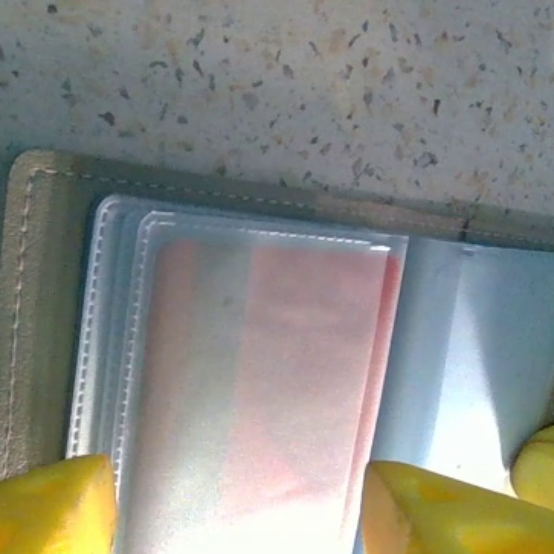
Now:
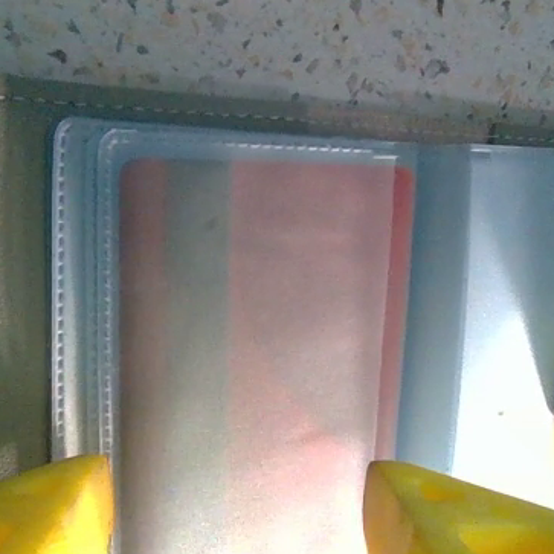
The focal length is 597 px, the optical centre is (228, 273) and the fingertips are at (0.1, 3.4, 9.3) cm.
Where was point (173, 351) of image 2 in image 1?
[182, 414]
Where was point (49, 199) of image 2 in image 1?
[85, 267]
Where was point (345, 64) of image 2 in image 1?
[353, 149]
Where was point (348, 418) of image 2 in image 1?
[326, 480]
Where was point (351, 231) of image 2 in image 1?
[346, 312]
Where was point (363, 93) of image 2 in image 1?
[365, 177]
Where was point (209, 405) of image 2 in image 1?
[209, 463]
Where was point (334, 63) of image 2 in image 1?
[344, 147]
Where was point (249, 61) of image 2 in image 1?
[273, 139]
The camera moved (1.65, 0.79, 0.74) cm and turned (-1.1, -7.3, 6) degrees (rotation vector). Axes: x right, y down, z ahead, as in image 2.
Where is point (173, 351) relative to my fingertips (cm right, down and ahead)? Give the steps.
In image 1: (182, 414)
Lens distortion: small
With the camera's turn undone = (182, 414) rotated by (1.1, 7.3, -6) degrees = (272, 402)
Disparity in x = 272 - 173 = 99 px
Pixels from centre = 272 - 228 = 44 px
Depth = (focal length * move right - pixels from centre * move ahead) / disparity = (597 * 1.65 - 44 * 0.74) / 99 = (985.05 - 32.56) / 99 = 952.49 / 99 = 9.6 cm
Right of the camera = (x - centre x) * depth / focal length = (173 - 228) * 9.6 / 597 = -0.9 cm
Down from the camera = (y - centre y) * depth / focal length = (351 - 273) * 9.6 / 597 = 1.3 cm
From the fingertips = (right, down, depth) - fingertips = (-0.9, 1.3, 9.6) - (0.1, 3.4, 9.3) = (-1.0, -2.1, 0.3) cm
Would the fingertips close on that exact spot? maybe
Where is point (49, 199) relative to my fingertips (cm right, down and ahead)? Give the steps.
In image 1: (85, 267)
Lens distortion: small
With the camera's turn undone = (85, 267) rotated by (1.1, 7.3, -6) degrees = (163, 267)
Disparity in x = 163 - 49 = 114 px
Pixels from centre = 163 - 228 = -65 px
Depth = (focal length * move right - pixels from centre * move ahead) / disparity = (597 * 1.65 - (-65) * 0.74) / 114 = (985.05 - (-48.1)) / 114 = 1033.15 / 114 = 9.1 cm
Right of the camera = (x - centre x) * depth / focal length = (49 - 228) * 9.1 / 597 = -2.7 cm
Down from the camera = (y - centre y) * depth / focal length = (199 - 273) * 9.1 / 597 = -1.1 cm
From the fingertips = (right, down, depth) - fingertips = (-2.7, -1.1, 9.1) - (0.1, 3.4, 9.3) = (-2.8, -4.5, -0.2) cm
Would the fingertips close on that exact spot? no
